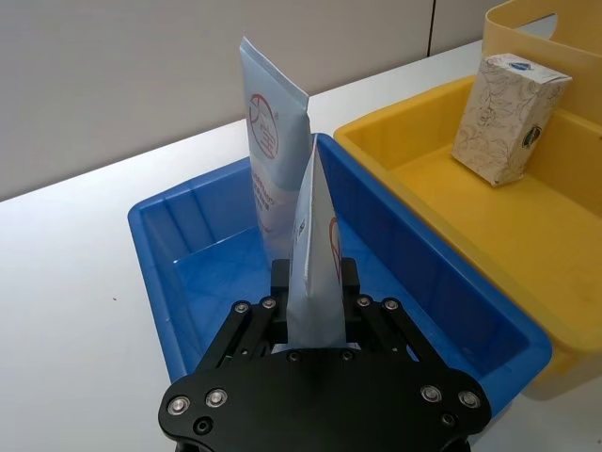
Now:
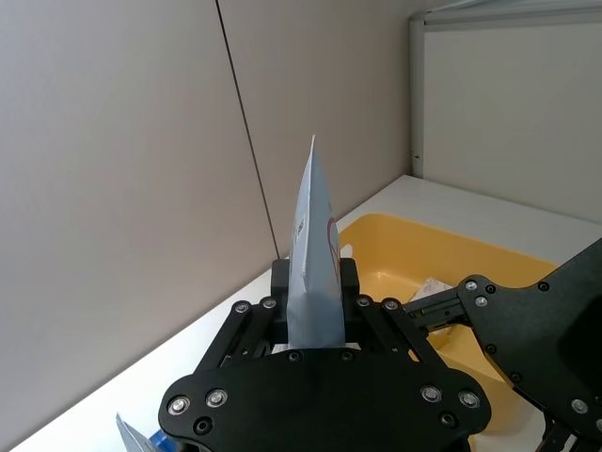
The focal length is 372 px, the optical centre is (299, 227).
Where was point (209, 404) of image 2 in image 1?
on the gripper
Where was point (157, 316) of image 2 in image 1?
[280, 67]
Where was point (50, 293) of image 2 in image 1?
out of view
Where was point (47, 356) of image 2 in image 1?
[162, 61]
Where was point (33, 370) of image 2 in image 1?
[147, 72]
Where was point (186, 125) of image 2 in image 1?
out of view
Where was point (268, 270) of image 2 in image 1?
[413, 64]
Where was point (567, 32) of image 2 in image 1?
out of view
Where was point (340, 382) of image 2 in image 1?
on the gripper
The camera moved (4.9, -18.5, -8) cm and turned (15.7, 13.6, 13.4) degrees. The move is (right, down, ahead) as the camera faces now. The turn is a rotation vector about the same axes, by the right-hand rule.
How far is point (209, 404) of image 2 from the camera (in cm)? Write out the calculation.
Same point in image 1: it moves with the camera, so can't triangulate
Estimated depth ~ 10.6 cm
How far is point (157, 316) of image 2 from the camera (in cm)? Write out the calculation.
Same point in image 1: (280, 67)
Lens distortion: small
With the camera's turn undone = (280, 67) rotated by (-15.7, -13.6, -13.4) degrees = (169, 191)
Parallax in y = 191 - 316 = -125 px
Pixels from centre = 191 - 227 = -36 px
Depth = (focal length * move down - pixels from centre * move ahead) / parallax = (372 * (-18.5) - (-36) * (-8)) / (-125) = (-6882 - 288) / (-125) = -7170 / (-125) = 57.4 cm
